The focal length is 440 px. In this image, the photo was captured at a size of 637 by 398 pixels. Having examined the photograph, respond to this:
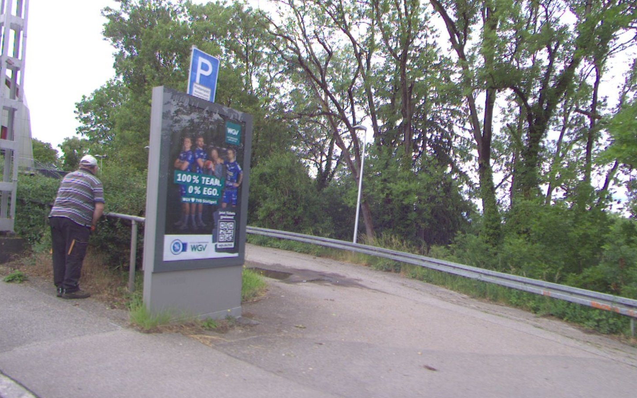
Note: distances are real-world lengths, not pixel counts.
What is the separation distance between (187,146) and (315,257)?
13.0 metres

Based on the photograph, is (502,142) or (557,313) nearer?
(557,313)

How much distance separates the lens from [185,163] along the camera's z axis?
16.2 feet

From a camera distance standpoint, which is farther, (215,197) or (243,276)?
(243,276)

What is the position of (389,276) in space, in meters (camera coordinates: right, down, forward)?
(2.32, 2.42, 14.00)

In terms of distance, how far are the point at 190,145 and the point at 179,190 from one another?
0.50 metres

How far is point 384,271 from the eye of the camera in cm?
1497

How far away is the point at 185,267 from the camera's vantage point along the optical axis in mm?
4938

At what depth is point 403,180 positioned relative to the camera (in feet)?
78.9

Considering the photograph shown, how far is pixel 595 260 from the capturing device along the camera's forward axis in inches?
443

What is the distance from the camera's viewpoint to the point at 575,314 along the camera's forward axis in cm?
879

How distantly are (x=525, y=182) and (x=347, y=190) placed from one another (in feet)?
37.1

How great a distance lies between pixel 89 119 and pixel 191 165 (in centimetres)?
6922

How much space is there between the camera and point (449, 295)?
1121 cm

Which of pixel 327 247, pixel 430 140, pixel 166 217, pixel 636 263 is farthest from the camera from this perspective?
pixel 430 140

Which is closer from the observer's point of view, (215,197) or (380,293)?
(215,197)

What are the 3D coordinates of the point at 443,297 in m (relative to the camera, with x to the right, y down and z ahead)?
(3.13, 2.37, 10.66)

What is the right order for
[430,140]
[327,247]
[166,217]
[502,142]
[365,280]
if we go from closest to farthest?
[166,217]
[365,280]
[327,247]
[502,142]
[430,140]

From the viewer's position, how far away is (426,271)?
44.9 feet

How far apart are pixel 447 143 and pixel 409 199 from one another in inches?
748

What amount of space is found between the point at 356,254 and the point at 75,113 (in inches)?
2499

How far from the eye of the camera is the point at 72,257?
5.45 meters

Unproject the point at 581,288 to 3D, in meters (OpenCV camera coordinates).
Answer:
(6.59, 2.16, 10.47)
